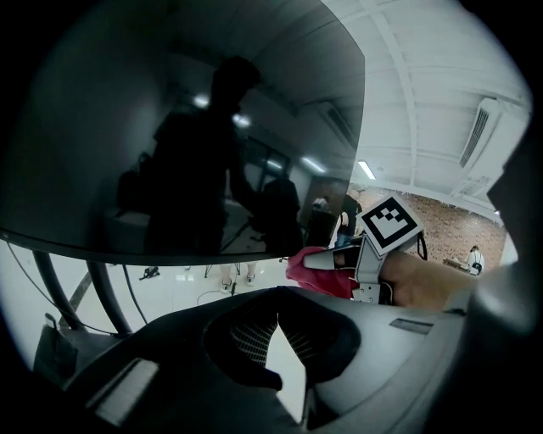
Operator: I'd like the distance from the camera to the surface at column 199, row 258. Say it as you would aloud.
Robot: fourteen centimetres
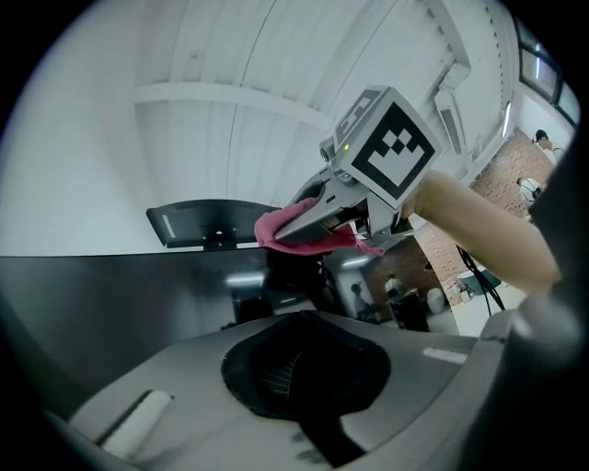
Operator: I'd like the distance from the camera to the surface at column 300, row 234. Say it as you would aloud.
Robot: sixteen centimetres
